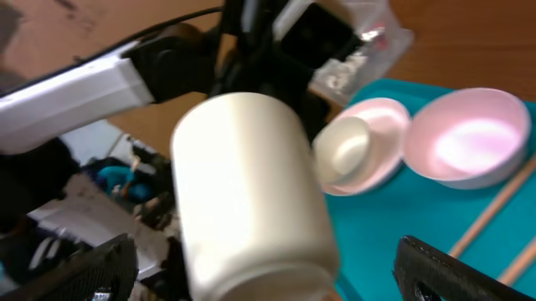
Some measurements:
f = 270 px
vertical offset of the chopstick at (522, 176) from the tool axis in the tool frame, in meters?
0.07m down
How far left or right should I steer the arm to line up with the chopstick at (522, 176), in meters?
0.26m to the right
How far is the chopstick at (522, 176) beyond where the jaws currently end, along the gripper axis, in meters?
0.17m
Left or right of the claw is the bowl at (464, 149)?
right
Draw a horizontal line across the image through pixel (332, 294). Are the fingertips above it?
yes
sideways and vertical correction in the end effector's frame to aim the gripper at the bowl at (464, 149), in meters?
0.24m to the right / 0.06m down
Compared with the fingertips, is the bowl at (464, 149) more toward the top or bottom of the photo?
top
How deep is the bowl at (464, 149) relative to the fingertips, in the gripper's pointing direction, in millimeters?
229mm
